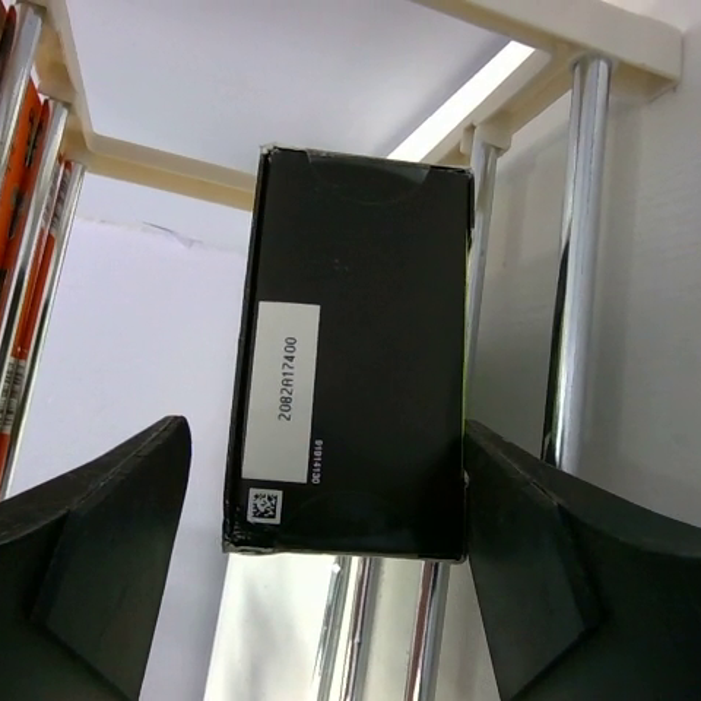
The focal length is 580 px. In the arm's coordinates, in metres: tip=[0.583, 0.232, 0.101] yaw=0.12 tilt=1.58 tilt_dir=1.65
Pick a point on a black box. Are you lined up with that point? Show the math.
Black box: at (346, 438)
Going straight down, the gripper lands at: (584, 474)
Gap right in the picture ≈ 0.021 m (as if seen from straight overhead; perspective puts the point's pixel left of the landing spot)
Gap up in the picture ≈ -0.019 m (as if seen from straight overhead; perspective puts the point's pixel above the landing spot)
Picture right, in the arm's axes = (cos(yaw), sin(yaw)) = (cos(0.12), sin(0.12)) = (0.993, 0.120)
Picture up, in the arm's axes = (-sin(yaw), cos(yaw)) = (-0.120, 0.993)
Move = gap right · picture right + gap up · picture up = 0.021 · (0.993, 0.120) + (-0.019) · (-0.120, 0.993) = (0.023, -0.016) m
Target = tip + move = (0.583, 0.232) + (0.023, -0.016) = (0.606, 0.216) m
Length of the move = √(0.023² + (-0.016)²) = 0.028 m
Lined up (within 0.02 m)? 0.028 ≥ 0.02, so no
